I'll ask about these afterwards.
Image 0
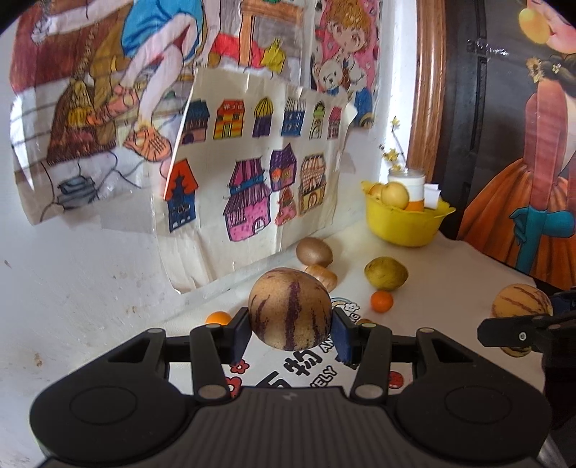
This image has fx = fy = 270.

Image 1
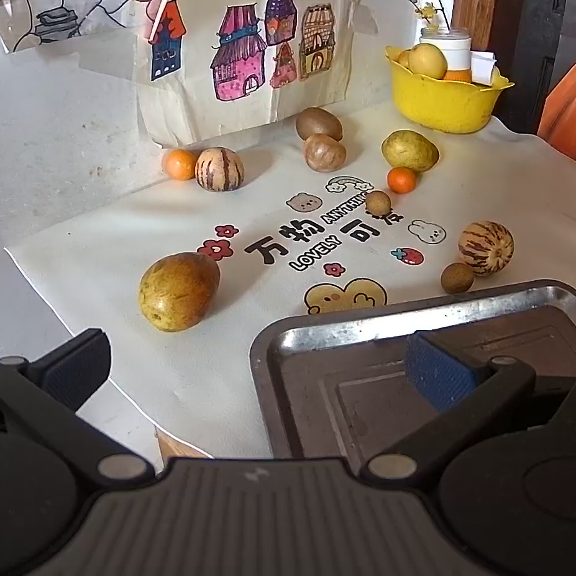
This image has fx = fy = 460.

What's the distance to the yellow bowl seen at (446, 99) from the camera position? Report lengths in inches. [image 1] 24.7 inches
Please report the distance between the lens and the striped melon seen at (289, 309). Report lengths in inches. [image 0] 5.1 inches
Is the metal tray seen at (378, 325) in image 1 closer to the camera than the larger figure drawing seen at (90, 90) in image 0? No
